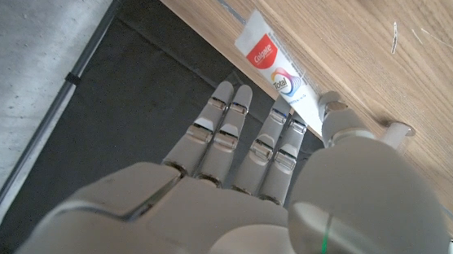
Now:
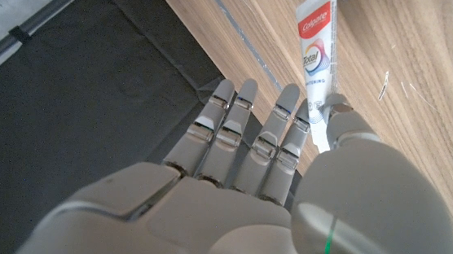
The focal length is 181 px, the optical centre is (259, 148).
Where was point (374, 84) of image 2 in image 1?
[384, 38]
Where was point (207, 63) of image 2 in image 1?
[220, 60]
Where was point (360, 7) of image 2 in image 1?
out of view
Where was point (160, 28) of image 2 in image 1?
[174, 39]
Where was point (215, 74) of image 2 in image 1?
[228, 68]
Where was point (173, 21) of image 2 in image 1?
[183, 29]
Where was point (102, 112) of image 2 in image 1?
[143, 127]
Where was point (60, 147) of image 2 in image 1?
[120, 163]
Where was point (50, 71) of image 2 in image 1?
[99, 102]
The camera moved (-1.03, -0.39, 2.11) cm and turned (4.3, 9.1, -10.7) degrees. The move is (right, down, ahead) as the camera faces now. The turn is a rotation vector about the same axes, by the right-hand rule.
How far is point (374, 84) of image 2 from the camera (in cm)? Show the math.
In image 1: (384, 38)
Lens distortion: small, but non-square pixels can throw off triangulation
Depth ≈ 20.6 cm
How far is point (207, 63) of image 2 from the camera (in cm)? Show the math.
In image 1: (220, 60)
Lens distortion: small, but non-square pixels can throw off triangulation
Depth ≈ 57.3 cm
